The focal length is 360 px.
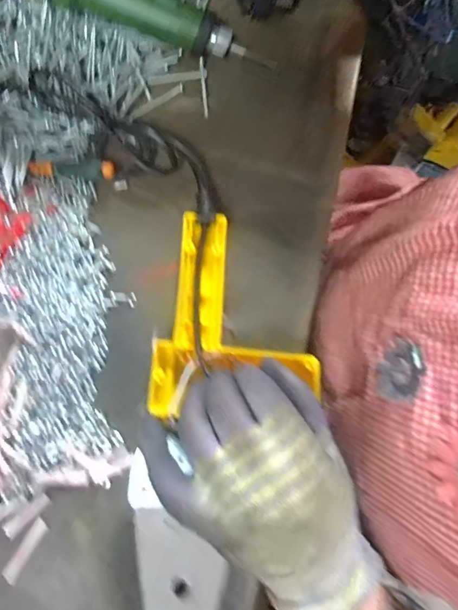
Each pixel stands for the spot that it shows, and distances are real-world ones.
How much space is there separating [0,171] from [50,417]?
0.651 feet

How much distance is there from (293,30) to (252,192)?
6.95 inches

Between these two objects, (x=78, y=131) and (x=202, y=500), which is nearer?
(x=202, y=500)

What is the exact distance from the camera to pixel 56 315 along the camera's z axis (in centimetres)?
26.8

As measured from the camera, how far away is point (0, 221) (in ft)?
0.847

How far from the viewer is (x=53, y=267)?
272 millimetres

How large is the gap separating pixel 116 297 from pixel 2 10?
29.1 cm

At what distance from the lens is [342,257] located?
0.326 m

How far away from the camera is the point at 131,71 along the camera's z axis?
0.925ft

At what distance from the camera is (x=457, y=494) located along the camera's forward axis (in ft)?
0.702

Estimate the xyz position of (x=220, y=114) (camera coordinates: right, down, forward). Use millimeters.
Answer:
(-8, -176, 299)

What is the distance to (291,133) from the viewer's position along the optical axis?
12.08 inches

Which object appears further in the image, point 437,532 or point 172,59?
point 172,59

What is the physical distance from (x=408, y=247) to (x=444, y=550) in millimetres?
155

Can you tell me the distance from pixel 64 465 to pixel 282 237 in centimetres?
23.5

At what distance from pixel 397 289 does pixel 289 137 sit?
0.151m

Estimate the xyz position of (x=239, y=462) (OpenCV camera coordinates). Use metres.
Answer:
(0.001, 0.074, 0.212)

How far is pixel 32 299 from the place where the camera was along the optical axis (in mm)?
265

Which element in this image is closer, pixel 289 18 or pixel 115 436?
pixel 115 436

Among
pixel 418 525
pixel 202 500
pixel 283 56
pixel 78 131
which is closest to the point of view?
pixel 202 500

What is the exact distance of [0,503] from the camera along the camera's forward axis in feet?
0.872

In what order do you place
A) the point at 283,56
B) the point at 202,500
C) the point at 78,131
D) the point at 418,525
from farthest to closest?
the point at 283,56, the point at 78,131, the point at 418,525, the point at 202,500

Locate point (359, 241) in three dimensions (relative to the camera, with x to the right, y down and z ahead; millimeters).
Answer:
(102, -58, 312)
